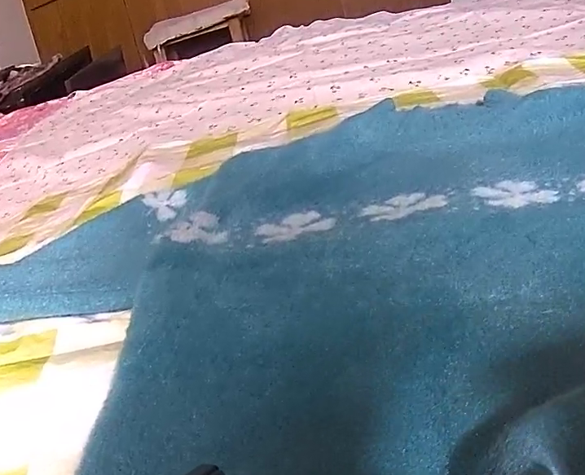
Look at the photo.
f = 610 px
(1) Depth of the surface at (555, 150) from the viewer in inches? Leave out the unit.
Solution: 16.6
(2) In terms of distance from the camera, by what margin does the surface at (66, 91) exceed the surface at (202, 154) in inches? Leave out the unit.
Solution: 39.3
(3) How far does the camera sit from the surface at (490, 184) in inches? Leave out the unit.
Solution: 15.6
(4) From the viewpoint of this shot, is the surface at (155, 28) under 100 in away? (yes/no)
Solution: Yes.
(5) Camera-to-surface at (134, 409) range in inches? Leave out the unit.
Solution: 11.2
(6) I'd like the distance from the camera to the surface at (96, 205). Use inches. Leave out the unit.
Solution: 23.1
